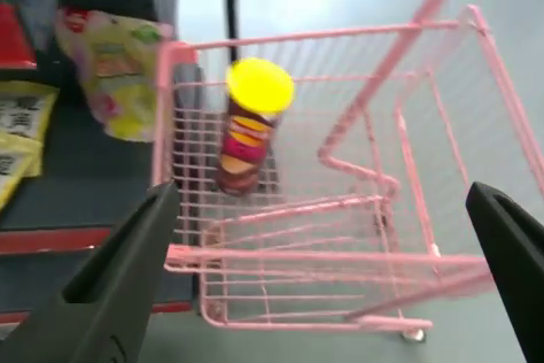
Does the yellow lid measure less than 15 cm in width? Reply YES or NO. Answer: YES
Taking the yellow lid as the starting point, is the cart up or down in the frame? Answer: down
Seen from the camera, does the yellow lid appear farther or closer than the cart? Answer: closer
